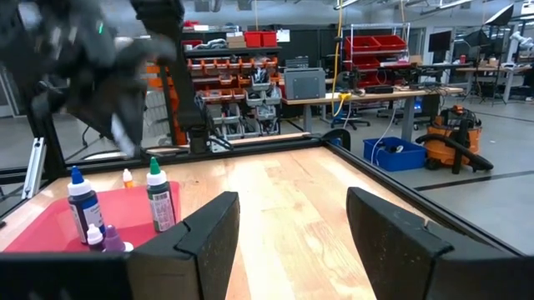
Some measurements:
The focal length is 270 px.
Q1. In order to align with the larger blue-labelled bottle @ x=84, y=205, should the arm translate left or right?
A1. Left

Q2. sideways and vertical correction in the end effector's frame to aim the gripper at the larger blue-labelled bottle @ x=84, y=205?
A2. Left by 278 millimeters; down by 156 millimeters

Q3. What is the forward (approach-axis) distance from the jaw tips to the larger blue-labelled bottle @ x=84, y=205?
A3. About 243 millimeters

